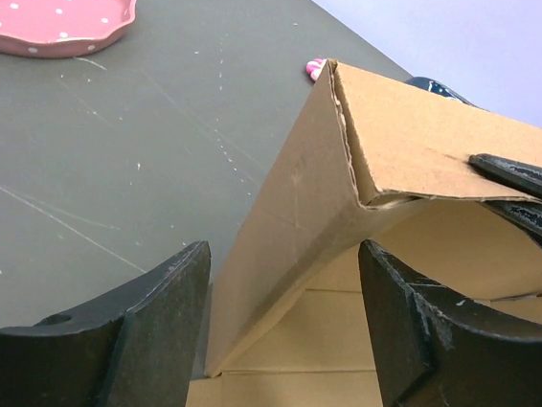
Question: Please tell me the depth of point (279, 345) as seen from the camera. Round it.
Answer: 25cm

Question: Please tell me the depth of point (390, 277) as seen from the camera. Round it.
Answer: 10cm

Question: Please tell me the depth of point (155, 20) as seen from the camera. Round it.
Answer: 43cm

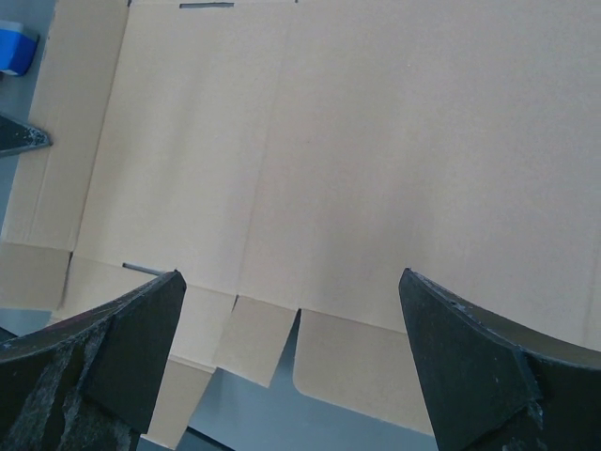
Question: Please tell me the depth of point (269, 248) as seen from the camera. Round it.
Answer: 30cm

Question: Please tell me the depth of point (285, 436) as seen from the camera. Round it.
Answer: 28cm

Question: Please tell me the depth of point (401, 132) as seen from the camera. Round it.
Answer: 28cm

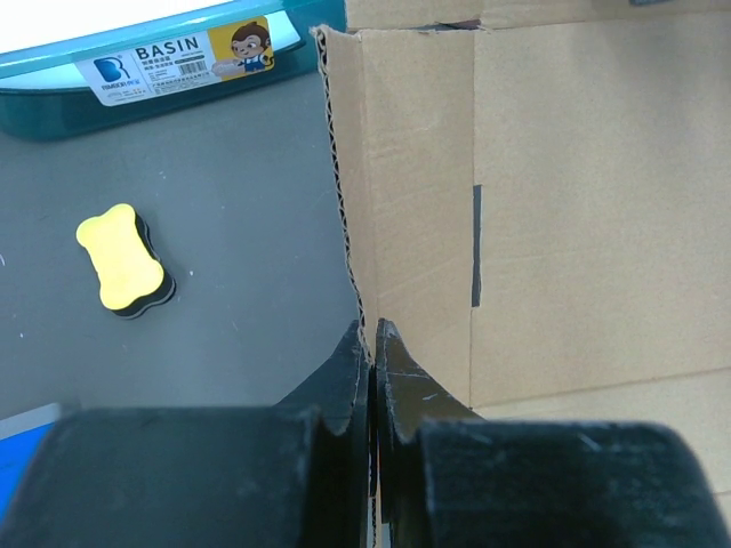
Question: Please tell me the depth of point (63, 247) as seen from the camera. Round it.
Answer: 29cm

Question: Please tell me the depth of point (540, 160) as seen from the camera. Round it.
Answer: 19cm

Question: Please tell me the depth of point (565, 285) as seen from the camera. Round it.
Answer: 21cm

